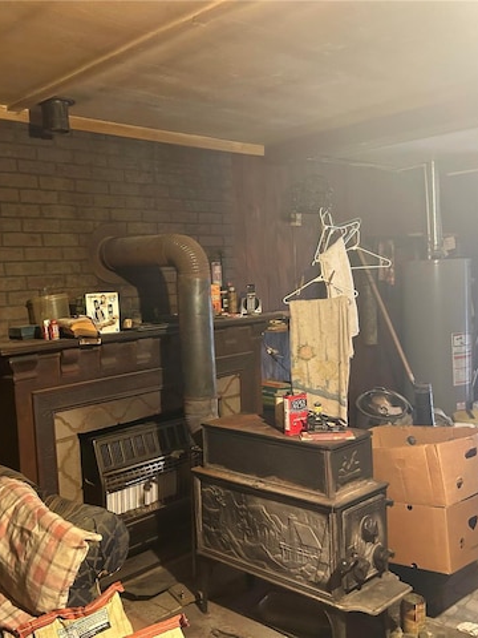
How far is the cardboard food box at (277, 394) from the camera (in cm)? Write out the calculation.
Edge pixels: (267, 379), (267, 412)
Actual size ~ 20.7 cm
Size in the image = 412 - 379 = 33 px
Focal length ~ 620 px
Distance = focal length * actual size / size in the image = 620 * 20.7 / 33 = 388.9 cm
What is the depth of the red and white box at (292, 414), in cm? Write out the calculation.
Edge pixels: (292, 392), (292, 436)
Actual size ~ 16.9 cm
Size in the image = 436 - 392 = 44 px
Distance = focal length * actual size / size in the image = 620 * 16.9 / 44 = 238.1 cm
